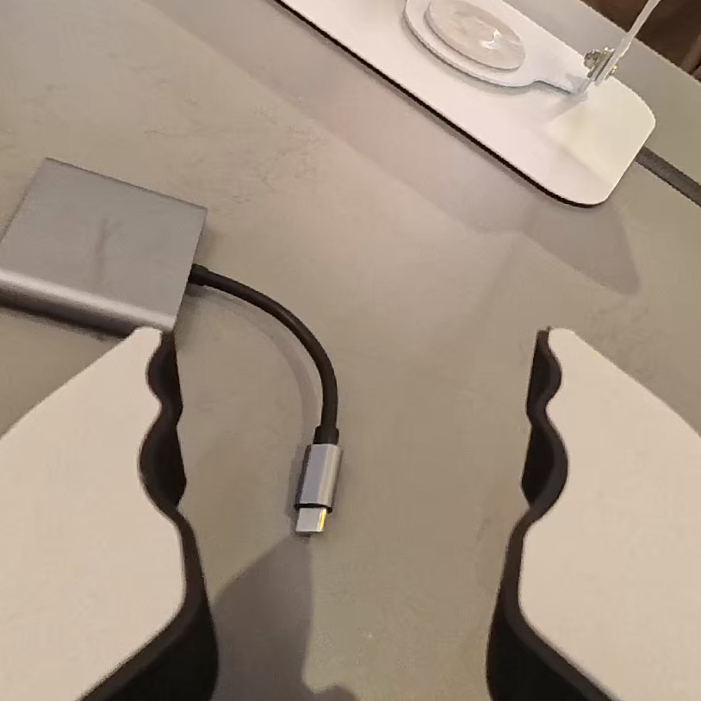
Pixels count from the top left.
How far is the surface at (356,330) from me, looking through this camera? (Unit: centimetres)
24.0 cm.
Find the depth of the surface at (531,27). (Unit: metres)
0.452 m.
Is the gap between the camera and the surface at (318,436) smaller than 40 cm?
Yes.
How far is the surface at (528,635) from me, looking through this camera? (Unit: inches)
2.7 in.
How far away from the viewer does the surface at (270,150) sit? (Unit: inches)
11.2 in.
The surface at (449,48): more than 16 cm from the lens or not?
Yes.
